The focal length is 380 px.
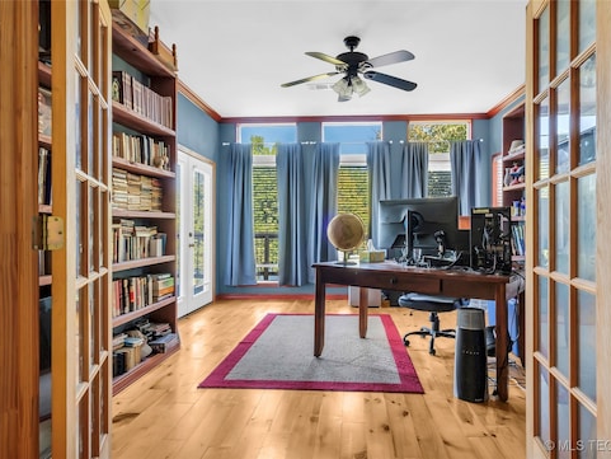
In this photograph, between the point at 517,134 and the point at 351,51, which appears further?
the point at 517,134

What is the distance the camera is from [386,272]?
2.52 metres

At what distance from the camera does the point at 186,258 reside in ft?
15.4

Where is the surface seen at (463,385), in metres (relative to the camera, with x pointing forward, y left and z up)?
(2.16, -0.92, -0.91)

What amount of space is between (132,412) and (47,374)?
0.91 m

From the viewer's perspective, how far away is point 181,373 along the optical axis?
107 inches

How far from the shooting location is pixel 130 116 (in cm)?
268

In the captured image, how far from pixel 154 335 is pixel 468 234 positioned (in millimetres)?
2495

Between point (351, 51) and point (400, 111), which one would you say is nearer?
point (351, 51)

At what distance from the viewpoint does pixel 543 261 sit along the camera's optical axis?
1.32 m

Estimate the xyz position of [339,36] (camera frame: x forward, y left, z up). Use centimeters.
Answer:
(314, -29, 160)

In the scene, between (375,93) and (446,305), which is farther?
(375,93)

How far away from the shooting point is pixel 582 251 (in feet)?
3.45

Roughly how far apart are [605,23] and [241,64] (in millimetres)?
3332

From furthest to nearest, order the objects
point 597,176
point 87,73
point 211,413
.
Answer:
1. point 211,413
2. point 87,73
3. point 597,176

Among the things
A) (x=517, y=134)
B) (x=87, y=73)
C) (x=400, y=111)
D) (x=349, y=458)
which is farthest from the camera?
(x=400, y=111)

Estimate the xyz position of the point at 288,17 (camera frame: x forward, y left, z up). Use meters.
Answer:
(2.89, 0.12, 1.61)

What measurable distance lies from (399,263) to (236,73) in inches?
101

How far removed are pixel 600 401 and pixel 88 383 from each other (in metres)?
1.44

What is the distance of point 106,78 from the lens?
1531 millimetres

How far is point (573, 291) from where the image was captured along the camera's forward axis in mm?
1082

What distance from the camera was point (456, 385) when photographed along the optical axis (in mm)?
2190

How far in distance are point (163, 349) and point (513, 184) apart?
3.56m
